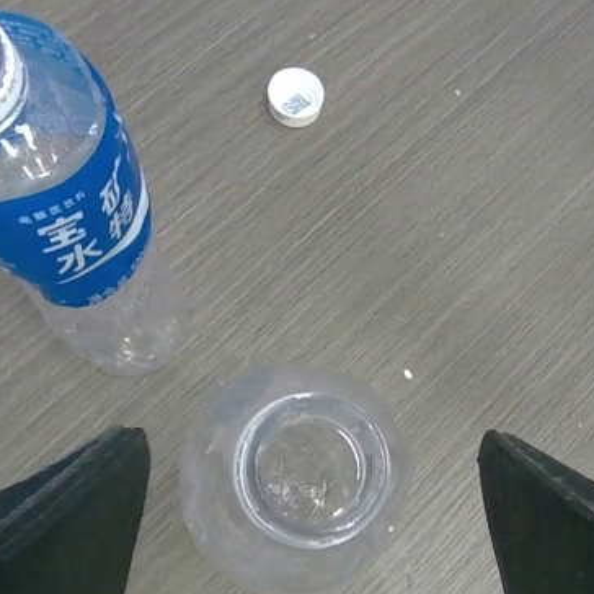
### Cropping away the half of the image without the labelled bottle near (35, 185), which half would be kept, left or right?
left

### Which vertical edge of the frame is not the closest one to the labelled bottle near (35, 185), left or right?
right

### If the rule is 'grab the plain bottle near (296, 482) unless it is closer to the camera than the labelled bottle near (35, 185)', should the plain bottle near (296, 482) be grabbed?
yes

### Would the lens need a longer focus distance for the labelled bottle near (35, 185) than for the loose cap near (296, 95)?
no

